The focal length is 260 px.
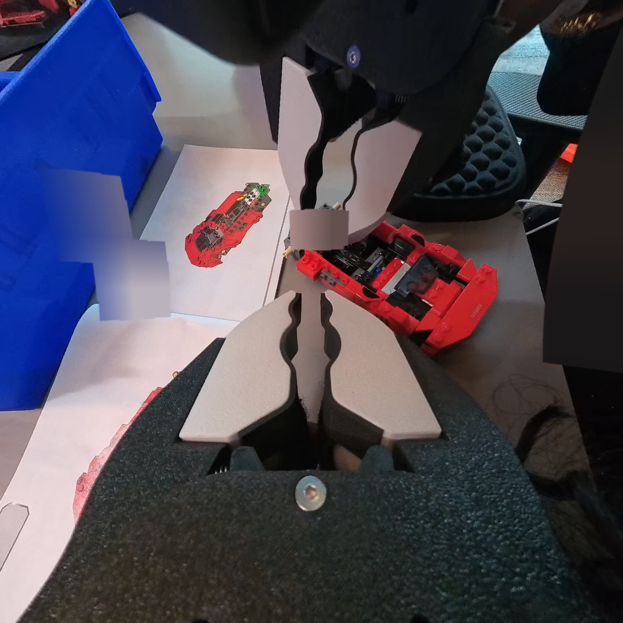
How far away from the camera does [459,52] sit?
0.080m

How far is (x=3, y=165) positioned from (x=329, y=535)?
21.9 cm

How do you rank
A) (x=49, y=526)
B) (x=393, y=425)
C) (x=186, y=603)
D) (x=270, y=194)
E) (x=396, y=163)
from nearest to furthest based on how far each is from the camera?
(x=186, y=603) → (x=393, y=425) → (x=396, y=163) → (x=49, y=526) → (x=270, y=194)

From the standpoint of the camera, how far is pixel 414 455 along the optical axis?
5.9 cm

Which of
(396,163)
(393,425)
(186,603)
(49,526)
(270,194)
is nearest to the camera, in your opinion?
(186,603)

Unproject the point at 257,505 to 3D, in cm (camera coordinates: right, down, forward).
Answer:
(-1.0, 3.6, 4.8)

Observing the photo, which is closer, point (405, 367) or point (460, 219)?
point (405, 367)

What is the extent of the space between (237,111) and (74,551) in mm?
360

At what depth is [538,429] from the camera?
0.487 feet

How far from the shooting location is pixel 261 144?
0.866 feet

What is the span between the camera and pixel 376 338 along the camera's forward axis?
94mm

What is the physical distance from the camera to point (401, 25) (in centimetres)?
8.3

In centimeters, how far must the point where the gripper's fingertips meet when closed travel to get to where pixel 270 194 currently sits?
13.6

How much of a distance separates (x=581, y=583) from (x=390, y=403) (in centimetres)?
15.4

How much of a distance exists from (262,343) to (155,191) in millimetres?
233

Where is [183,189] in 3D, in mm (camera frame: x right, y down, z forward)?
(-119, -113, 242)

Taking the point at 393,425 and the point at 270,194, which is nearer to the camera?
the point at 393,425

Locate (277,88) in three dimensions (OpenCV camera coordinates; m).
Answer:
(-0.016, -0.107, 0.126)

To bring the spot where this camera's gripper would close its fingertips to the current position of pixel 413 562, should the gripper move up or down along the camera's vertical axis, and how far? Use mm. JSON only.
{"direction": "down", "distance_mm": 48}

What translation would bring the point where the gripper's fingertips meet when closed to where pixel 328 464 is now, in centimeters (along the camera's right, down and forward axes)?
(1.0, 9.5, 0.2)

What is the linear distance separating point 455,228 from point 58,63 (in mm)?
284

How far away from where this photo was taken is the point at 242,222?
22.3cm

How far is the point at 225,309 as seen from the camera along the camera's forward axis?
189 millimetres

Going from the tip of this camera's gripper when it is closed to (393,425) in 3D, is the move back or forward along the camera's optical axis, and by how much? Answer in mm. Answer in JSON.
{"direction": "back", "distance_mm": 79}

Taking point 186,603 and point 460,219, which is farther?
point 460,219

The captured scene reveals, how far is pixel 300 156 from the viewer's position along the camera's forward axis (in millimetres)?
144

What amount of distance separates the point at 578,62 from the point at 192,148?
29.1 centimetres
